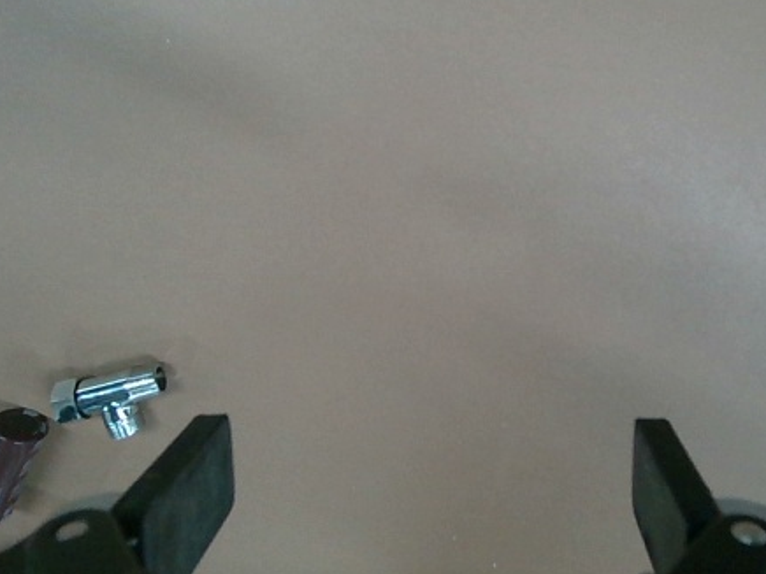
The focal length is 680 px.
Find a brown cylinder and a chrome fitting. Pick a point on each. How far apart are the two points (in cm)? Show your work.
Brown cylinder: at (18, 429), depth ≈ 38.5 cm
Chrome fitting: at (111, 397), depth ≈ 38.4 cm
Difference in the image plane ≈ 5.7 cm
Depth difference = 38.5 − 38.4 = 0.1 cm
Straight-line distance = √(difference in the image plane² + depth difference²) = √(5.7² + 0.1²) = 5.7 cm
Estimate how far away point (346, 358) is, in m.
0.413
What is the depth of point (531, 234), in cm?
40.9
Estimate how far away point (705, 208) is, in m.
0.417
